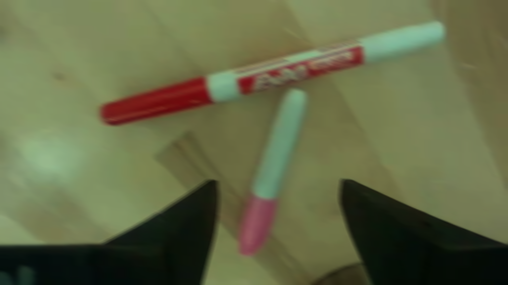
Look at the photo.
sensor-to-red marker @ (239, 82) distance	9.9 centimeters
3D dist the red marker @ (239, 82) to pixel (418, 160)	9.0 centimeters
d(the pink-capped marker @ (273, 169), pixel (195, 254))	5.3 centimeters
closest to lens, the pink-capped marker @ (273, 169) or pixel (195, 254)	pixel (195, 254)
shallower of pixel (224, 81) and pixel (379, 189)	pixel (224, 81)
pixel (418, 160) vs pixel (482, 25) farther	pixel (418, 160)
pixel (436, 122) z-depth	11.3 centimeters
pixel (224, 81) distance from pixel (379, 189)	9.0 centimeters
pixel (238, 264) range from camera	14.7 centimeters
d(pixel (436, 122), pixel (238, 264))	12.4 centimeters
